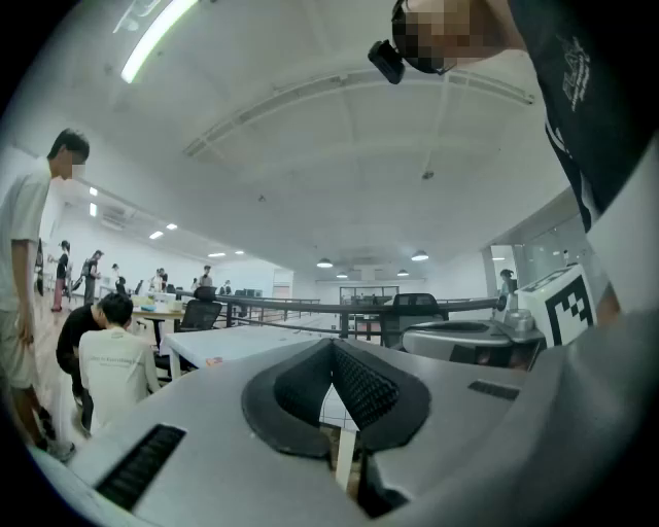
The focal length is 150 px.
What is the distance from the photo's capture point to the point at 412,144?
204.8cm

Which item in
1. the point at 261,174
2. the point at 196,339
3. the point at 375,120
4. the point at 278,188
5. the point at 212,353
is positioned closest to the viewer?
the point at 212,353

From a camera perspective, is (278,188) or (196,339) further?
(278,188)

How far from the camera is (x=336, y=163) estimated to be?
8.491 ft

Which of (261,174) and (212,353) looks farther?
(261,174)

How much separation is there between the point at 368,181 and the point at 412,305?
2692 mm

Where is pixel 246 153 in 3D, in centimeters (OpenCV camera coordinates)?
(-153.9, -196.9, 227.8)

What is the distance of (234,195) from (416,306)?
3.808 meters

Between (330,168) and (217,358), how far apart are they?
3.143 m

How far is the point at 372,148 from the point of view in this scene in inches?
88.67

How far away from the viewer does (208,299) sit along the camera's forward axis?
1474 mm

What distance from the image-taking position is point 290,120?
1838mm

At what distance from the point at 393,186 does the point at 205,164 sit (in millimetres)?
3798

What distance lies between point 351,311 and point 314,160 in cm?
266.2

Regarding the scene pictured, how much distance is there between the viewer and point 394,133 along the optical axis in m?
1.935

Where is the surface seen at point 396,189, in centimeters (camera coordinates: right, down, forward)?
(140.3, -154.4, 300.1)

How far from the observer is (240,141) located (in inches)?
79.71

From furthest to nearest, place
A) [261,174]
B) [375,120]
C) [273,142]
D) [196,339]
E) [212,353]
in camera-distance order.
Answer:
1. [261,174]
2. [273,142]
3. [375,120]
4. [196,339]
5. [212,353]

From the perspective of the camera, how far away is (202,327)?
4.131ft

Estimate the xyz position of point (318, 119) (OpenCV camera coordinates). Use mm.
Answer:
(-190, -2144, 1849)

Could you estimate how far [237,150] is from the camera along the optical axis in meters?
2.180

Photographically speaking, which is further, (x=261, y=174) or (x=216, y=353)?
(x=261, y=174)

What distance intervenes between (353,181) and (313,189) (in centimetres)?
89.2
